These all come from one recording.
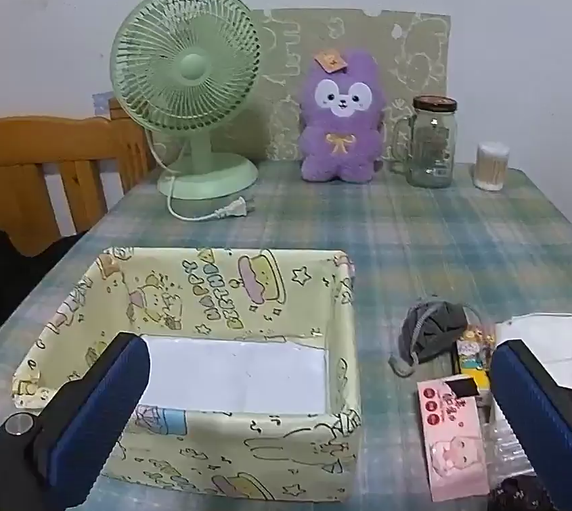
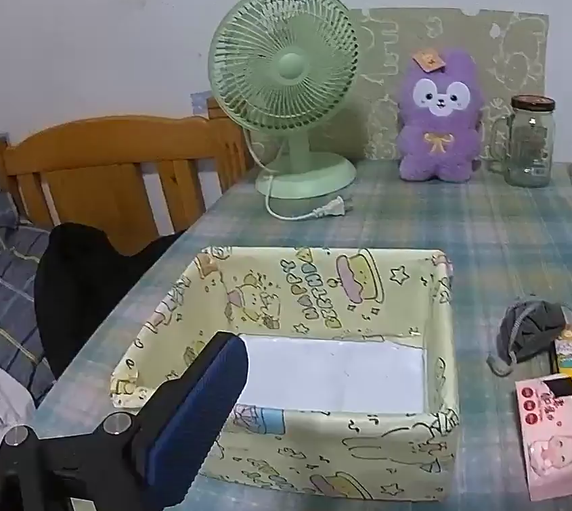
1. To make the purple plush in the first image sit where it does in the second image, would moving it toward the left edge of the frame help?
No.
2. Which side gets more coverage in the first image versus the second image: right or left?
Right.
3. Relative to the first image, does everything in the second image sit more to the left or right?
Right.
